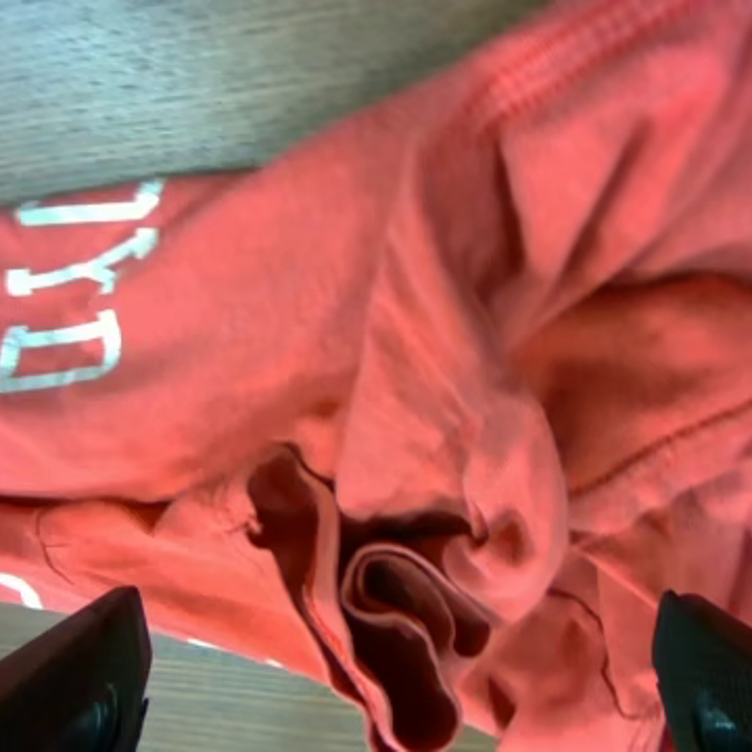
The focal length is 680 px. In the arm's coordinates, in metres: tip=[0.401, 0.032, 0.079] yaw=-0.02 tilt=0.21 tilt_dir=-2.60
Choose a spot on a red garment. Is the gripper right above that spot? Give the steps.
Red garment: at (418, 389)
Going straight down, the gripper lands at: (465, 399)
Offset right in the picture ≈ -0.011 m
Offset up in the picture ≈ -0.001 m
Picture right, in the arm's axes = (cos(yaw), sin(yaw)) = (cos(-0.02), sin(-0.02)) = (1.000, -0.020)
Picture up, in the arm's axes = (-sin(yaw), cos(yaw)) = (0.020, 1.000)
Move = offset right × picture right + offset up × picture up = -0.011 × (1.000, -0.020) + (-0.001) × (0.020, 1.000) = (-0.011, -0.001) m
Goal = tip + move = (0.401, 0.032) + (-0.011, -0.001) = (0.390, 0.031) m
Length of the move = √((-0.011)² + (-0.001)²) = 0.011 m
Lined up (within 0.02 m)? 0.011 < 0.02, so yes
